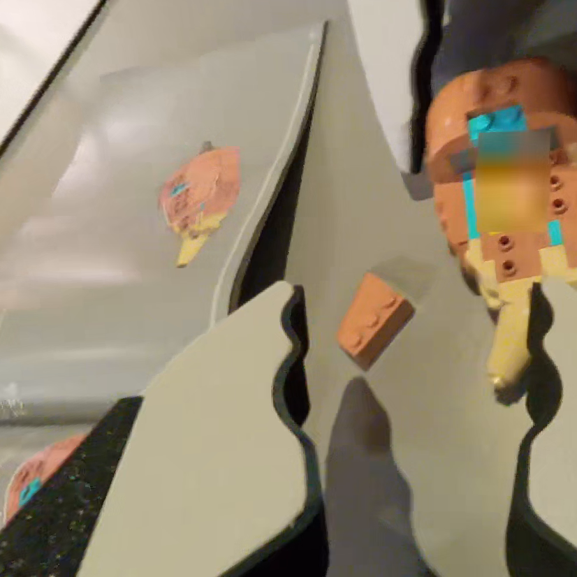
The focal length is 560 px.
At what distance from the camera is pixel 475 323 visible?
16.2 centimetres

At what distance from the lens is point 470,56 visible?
21.0cm

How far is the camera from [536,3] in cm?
20.4

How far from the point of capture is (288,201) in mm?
225

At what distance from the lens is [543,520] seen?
6.3cm

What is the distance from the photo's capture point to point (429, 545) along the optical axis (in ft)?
0.466

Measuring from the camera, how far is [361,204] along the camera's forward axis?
20.6 cm

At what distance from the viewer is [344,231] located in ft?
0.672
